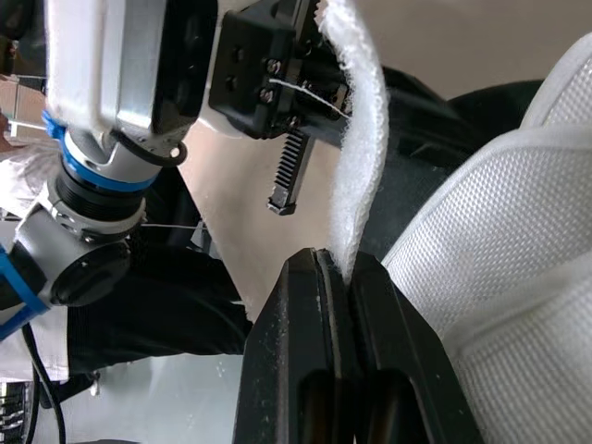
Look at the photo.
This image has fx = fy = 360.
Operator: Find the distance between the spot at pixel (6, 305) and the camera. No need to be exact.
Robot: 0.24m
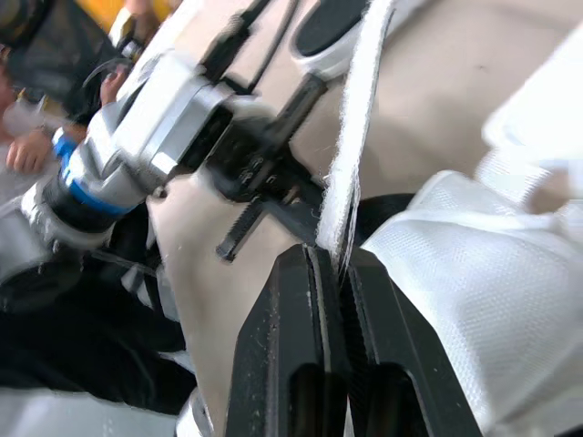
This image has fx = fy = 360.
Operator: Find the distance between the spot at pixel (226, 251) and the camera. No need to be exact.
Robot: 0.21m
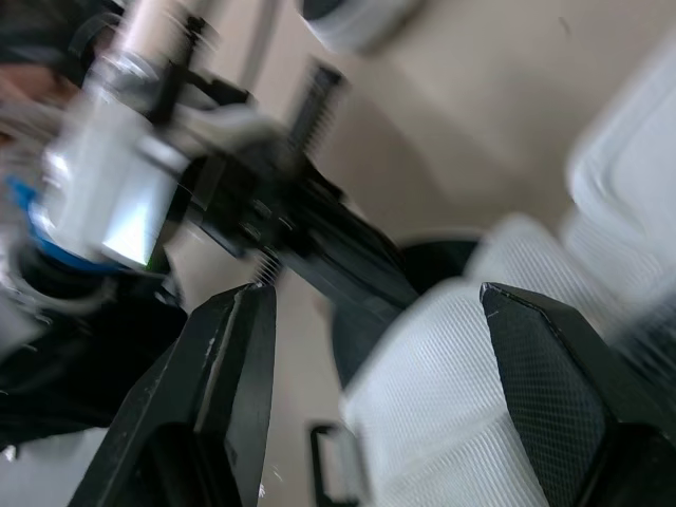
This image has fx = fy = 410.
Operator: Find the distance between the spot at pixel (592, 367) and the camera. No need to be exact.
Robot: 0.06m
